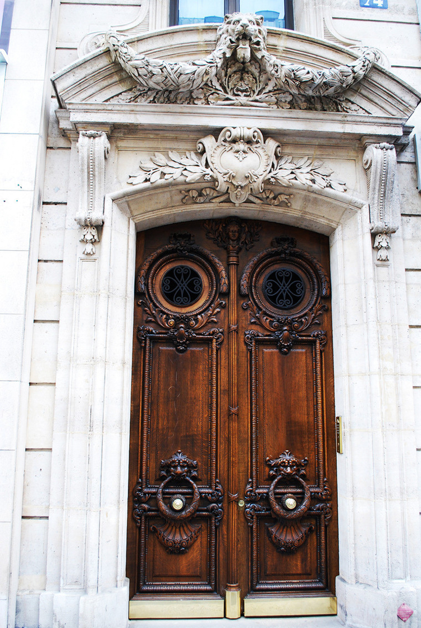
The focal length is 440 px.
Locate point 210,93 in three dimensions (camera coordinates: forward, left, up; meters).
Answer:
(4.20, 0.00, 2.12)

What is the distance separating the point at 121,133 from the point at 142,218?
82cm

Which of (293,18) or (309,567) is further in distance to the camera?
(293,18)

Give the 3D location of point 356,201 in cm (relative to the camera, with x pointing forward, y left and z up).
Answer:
(421, -141, 108)

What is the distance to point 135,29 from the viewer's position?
4531 mm

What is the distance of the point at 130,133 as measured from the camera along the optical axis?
13.8ft

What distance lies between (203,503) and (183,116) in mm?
3668

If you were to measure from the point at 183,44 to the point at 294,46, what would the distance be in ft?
3.58

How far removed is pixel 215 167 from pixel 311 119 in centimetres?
104

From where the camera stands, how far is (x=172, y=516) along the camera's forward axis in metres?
4.00

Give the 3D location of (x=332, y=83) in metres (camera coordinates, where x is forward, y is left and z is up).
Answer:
(4.08, -1.14, 2.15)

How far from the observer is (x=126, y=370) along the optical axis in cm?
395

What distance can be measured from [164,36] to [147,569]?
5.04 metres

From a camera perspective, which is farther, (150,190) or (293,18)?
(293,18)

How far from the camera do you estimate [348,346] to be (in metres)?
4.14

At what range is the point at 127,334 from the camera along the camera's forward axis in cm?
400

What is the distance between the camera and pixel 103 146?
4000 millimetres

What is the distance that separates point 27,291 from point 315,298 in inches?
108

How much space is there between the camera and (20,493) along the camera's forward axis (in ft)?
12.0

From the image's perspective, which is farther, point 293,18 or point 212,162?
point 293,18

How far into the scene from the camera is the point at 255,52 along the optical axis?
405cm
